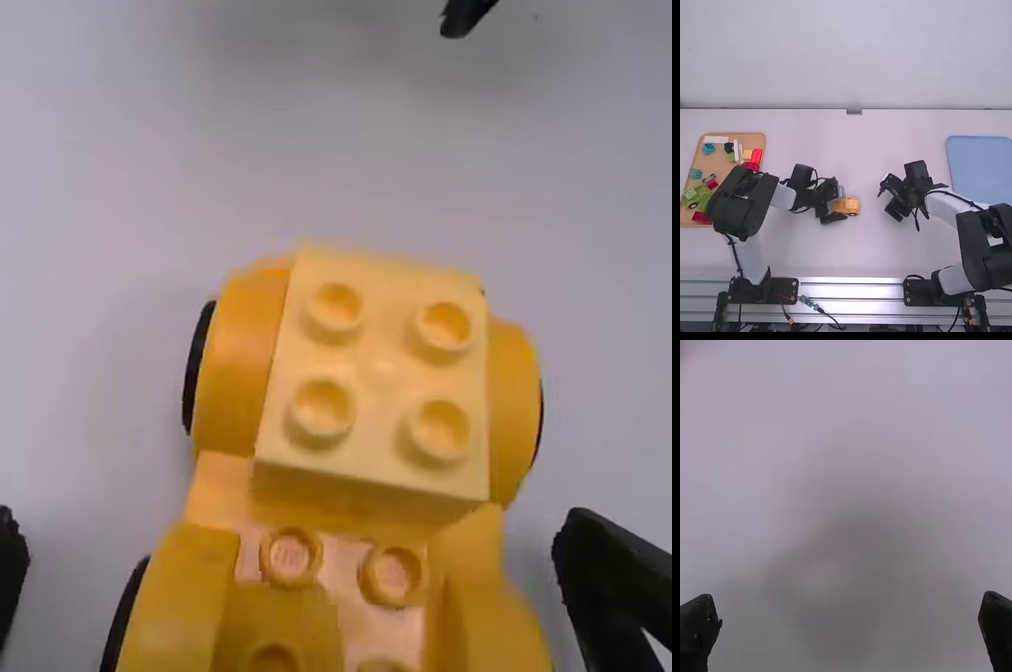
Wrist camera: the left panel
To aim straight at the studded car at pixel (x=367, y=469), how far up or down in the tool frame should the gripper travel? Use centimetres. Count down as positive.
-3.0
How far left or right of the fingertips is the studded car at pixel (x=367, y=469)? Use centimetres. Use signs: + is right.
1.0
